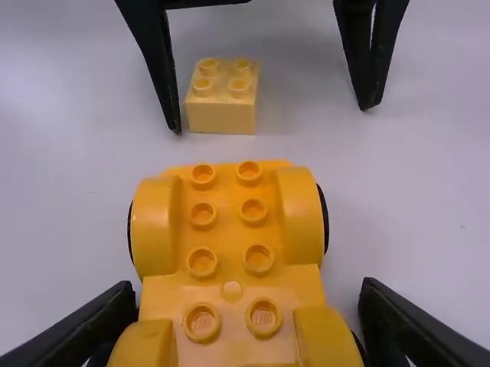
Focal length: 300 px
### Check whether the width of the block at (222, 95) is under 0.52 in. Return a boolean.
False

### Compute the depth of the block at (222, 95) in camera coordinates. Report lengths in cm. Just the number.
13.8

